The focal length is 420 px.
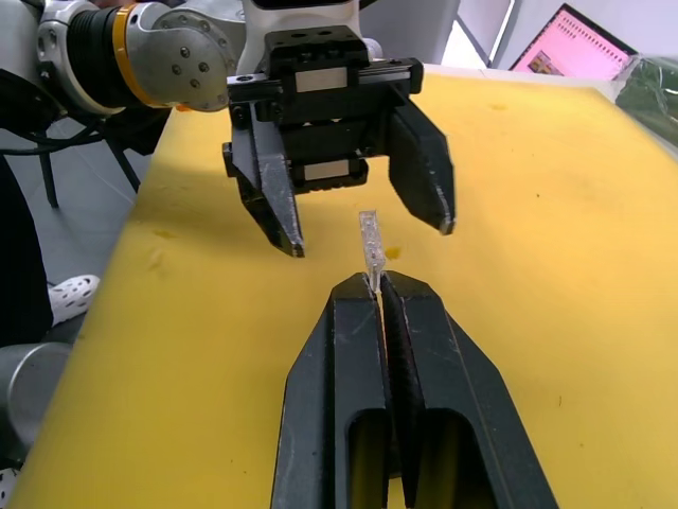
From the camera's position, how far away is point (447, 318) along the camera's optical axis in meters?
0.074

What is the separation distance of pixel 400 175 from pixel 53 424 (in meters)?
0.186

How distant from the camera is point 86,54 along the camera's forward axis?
241mm

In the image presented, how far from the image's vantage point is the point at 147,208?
28.3cm

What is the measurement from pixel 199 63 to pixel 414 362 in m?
0.223

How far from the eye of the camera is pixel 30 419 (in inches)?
12.03

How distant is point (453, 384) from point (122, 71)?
0.262 metres

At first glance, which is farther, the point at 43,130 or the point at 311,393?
the point at 43,130

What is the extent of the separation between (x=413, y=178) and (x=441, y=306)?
0.083 m

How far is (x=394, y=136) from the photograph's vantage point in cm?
16.3

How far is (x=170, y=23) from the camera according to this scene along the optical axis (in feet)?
0.734

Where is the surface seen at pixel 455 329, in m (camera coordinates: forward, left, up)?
(0.073, -0.020, -0.014)

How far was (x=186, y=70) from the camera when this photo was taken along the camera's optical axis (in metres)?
0.233

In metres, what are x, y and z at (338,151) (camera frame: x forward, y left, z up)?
(0.178, 0.001, 0.043)

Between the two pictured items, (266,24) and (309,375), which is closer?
(309,375)

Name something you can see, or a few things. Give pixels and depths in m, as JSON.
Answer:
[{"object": "pale fuse", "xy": [370, 242], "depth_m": 0.115}]

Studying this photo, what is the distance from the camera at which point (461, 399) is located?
6.1 centimetres
